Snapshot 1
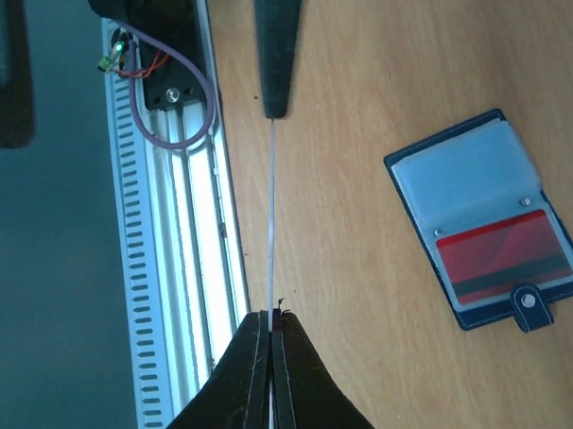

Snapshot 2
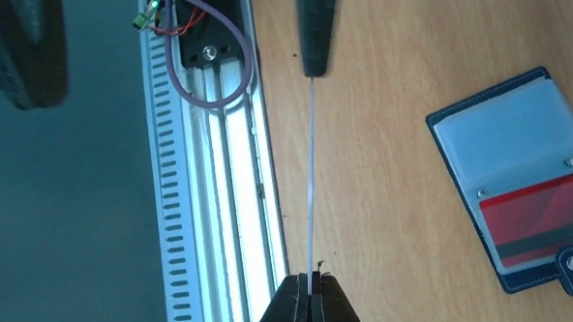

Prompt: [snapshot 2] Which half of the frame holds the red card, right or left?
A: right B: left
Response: A: right

